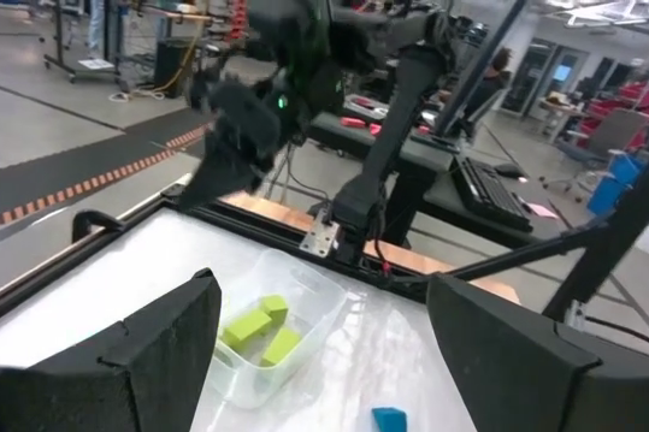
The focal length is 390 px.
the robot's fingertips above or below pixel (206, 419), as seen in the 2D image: Above
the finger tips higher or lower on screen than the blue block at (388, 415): Higher
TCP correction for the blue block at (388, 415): Right: 10.0 cm, down: 30.7 cm
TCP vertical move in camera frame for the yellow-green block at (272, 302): Down
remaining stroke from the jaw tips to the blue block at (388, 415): 24.5 cm
